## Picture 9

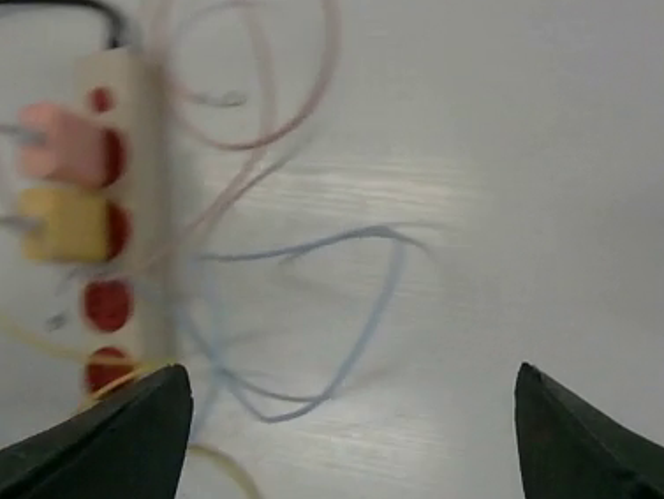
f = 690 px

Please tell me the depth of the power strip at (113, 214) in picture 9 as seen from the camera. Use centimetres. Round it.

43

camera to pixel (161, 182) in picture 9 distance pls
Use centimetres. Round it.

46

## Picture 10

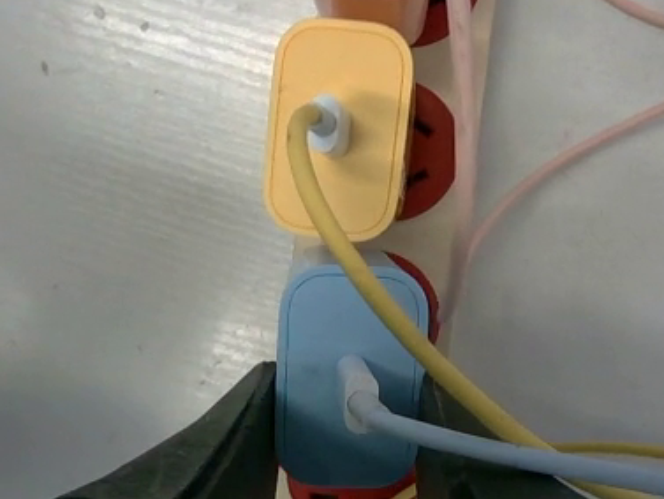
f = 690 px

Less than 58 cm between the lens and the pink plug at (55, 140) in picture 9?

Yes

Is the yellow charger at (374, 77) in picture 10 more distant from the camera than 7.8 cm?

Yes

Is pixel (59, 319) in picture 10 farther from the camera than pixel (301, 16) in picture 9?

No

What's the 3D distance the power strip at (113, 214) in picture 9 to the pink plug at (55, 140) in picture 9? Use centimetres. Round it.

6

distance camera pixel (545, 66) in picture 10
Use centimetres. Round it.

21

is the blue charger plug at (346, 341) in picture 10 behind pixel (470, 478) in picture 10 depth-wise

Yes

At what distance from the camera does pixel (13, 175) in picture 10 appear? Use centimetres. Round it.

22

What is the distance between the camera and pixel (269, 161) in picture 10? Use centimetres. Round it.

14

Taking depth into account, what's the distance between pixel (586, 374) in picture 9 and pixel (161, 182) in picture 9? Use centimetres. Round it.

29

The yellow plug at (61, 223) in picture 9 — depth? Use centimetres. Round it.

40

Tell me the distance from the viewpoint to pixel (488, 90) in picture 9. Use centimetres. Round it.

38

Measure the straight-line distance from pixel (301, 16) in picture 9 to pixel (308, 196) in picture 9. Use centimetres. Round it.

11

